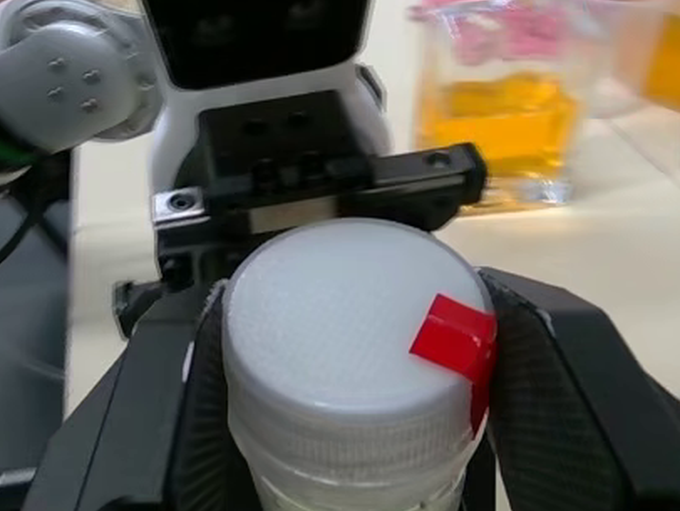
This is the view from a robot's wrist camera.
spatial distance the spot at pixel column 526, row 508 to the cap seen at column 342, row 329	0.031 m.
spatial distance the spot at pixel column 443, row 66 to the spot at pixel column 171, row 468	0.351 m.
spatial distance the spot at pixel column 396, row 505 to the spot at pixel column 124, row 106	0.175 m.
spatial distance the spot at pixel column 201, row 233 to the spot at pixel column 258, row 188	0.015 m.
